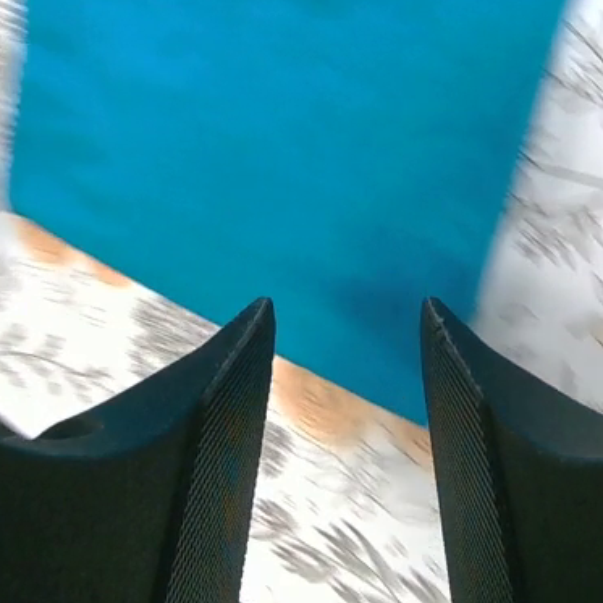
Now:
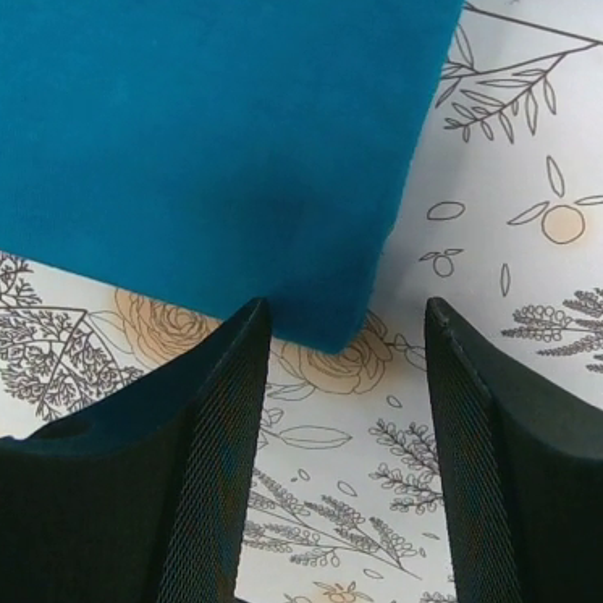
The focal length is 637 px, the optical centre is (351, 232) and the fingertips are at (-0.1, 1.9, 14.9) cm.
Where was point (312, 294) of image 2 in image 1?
[412, 373]
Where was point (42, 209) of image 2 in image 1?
[239, 292]
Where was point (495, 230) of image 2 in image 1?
[558, 336]
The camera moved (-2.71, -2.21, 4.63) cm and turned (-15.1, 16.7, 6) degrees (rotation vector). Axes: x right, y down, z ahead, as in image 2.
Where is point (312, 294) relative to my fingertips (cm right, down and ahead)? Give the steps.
Match in image 1: (412, 373)
Lens distortion: small
With the camera's turn undone = (412, 373) rotated by (15.1, -16.7, -6) degrees = (230, 205)
Parallax in y = 205 - 294 = -89 px
Pixels from centre = 205 - 232 = -27 px
Depth = (focal length * move down - pixels from centre * move ahead) / parallax = (637 * (-2.21) - (-27) * 4.63) / (-89) = (-1407.77 - (-125.01)) / (-89) = -1282.76 / (-89) = 14.4 cm
Right of the camera = (x - centre x) * depth / focal length = (312 - 351) * 14.4 / 637 = -0.9 cm
Down from the camera = (y - centre y) * depth / focal length = (294 - 232) * 14.4 / 637 = 1.4 cm
From the fingertips = (right, down, depth) - fingertips = (-0.9, 1.4, 14.4) - (-0.1, 1.9, 14.9) = (-0.8, -0.5, -0.5) cm
Between the fingers? yes
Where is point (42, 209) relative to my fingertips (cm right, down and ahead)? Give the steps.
Match in image 1: (239, 292)
Lens distortion: small
With the camera's turn undone = (239, 292) rotated by (15.1, -16.7, -6) degrees = (27, 143)
Parallax in y = 143 - 209 = -66 px
Pixels from centre = 143 - 232 = -89 px
Depth = (focal length * move down - pixels from centre * move ahead) / parallax = (637 * (-2.21) - (-89) * 4.63) / (-66) = (-1407.77 - (-412.07)) / (-66) = -995.7 / (-66) = 15.1 cm
Right of the camera = (x - centre x) * depth / focal length = (42 - 351) * 15.1 / 637 = -7.3 cm
Down from the camera = (y - centre y) * depth / focal length = (209 - 232) * 15.1 / 637 = -0.5 cm
From the fingertips = (right, down, depth) - fingertips = (-7.3, -0.5, 15.1) - (-0.1, 1.9, 14.9) = (-7.2, -2.4, 0.2) cm
Between the fingers? no
